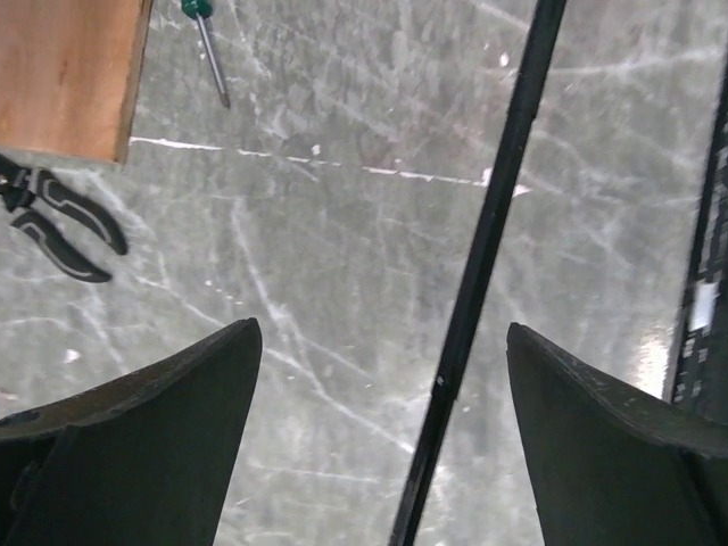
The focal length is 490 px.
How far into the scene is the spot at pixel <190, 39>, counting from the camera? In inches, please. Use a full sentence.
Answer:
The spot at pixel <190, 39> sits 15.4 in from the camera.
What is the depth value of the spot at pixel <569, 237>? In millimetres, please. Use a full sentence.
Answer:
The distance between the lens and the spot at pixel <569, 237> is 307 mm.
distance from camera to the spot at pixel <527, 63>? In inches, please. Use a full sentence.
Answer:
The camera sees the spot at pixel <527, 63> at a depth of 12.5 in.
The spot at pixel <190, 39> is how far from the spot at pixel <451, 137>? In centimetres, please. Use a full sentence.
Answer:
The spot at pixel <451, 137> and the spot at pixel <190, 39> sit about 22.0 cm from each other.
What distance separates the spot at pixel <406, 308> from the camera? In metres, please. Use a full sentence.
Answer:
The spot at pixel <406, 308> has a depth from the camera of 0.336 m.
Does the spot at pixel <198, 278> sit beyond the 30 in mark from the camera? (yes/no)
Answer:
No.
